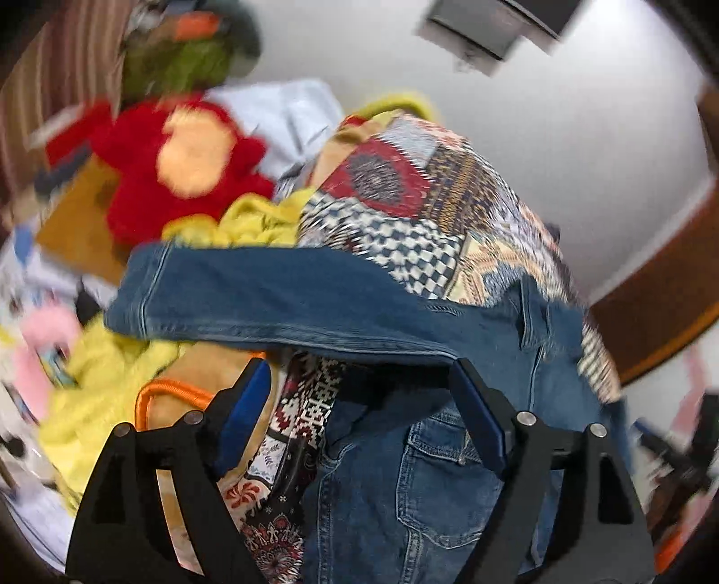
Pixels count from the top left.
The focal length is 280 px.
How much distance lies between the point at x=322, y=121 and the point at x=580, y=210, point to point (inches)? Just the number. 67
Looking at this photo, what's the depth of the point at x=186, y=365 (inches)? Just the number. 6
The point at x=322, y=121 and the point at x=213, y=463: which one is nearer to the camera? point at x=213, y=463
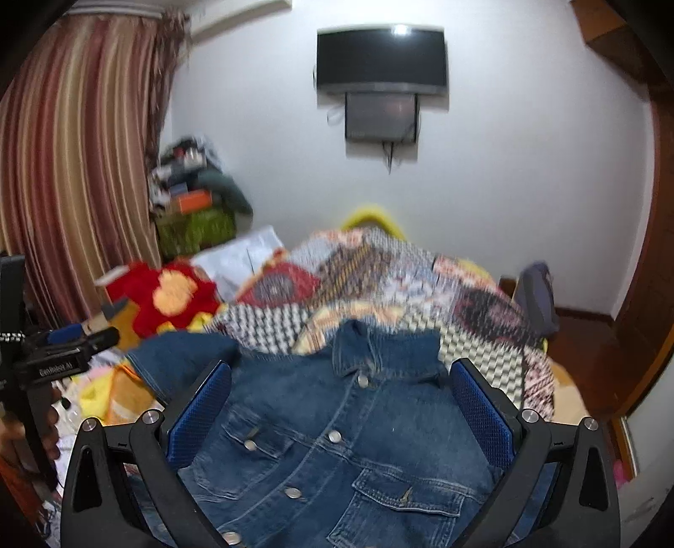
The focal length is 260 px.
How much distance lies between the point at x=207, y=120 and the point at x=393, y=369, point to point (inches)? Just the number. 83
Looking at this photo, what's the depth of the point at x=393, y=369 (inches)? Just the number. 15
The point at x=207, y=120 and the point at x=351, y=73: which one is nearer to the camera? point at x=351, y=73
